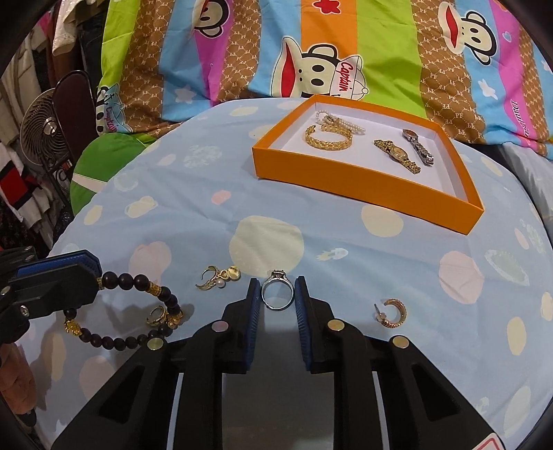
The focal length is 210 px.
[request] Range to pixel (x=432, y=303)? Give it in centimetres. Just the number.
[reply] 10.7
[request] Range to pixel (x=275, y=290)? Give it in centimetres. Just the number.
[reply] 12.7
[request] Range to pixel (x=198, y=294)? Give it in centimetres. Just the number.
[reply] 12.9
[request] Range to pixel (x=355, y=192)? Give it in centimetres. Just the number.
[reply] 16.2
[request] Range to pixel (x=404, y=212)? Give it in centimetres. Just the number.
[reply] 15.4
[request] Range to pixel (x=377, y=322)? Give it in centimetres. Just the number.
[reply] 10.6
